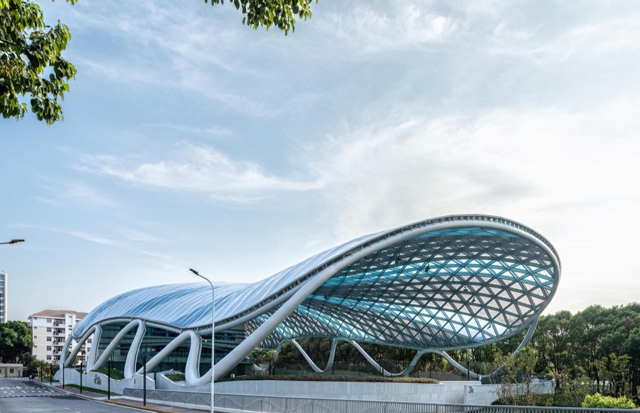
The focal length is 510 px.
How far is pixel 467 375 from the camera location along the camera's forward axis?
2552 inches

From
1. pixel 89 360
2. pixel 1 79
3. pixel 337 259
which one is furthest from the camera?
pixel 89 360

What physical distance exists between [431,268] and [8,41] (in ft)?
157

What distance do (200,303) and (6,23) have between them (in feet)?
179

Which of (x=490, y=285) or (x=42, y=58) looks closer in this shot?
(x=42, y=58)

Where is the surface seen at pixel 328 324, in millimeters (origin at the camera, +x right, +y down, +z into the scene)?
(1132, 16899, 71690)

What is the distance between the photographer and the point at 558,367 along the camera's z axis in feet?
220

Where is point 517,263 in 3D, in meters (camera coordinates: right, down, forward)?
(18.57, 5.46, 48.72)

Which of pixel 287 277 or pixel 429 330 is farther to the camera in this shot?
pixel 429 330

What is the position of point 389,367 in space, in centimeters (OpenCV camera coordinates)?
(1000, 2347, 7297)

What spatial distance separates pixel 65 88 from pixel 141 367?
65319mm

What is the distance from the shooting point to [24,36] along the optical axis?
21.2 feet

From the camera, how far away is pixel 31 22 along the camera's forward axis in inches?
254

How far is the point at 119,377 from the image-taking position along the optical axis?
60.7 metres

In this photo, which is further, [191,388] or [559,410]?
[191,388]

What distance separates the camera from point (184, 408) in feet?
99.1

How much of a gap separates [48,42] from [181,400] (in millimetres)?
31747

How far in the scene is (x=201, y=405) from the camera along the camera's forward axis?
3059cm

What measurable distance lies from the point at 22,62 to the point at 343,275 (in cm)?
4415

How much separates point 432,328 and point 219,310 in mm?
29921

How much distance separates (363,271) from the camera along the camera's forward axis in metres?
50.0

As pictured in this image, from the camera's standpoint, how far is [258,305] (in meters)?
40.9

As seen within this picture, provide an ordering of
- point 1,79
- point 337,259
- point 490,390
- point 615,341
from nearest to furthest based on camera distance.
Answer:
point 1,79
point 337,259
point 490,390
point 615,341
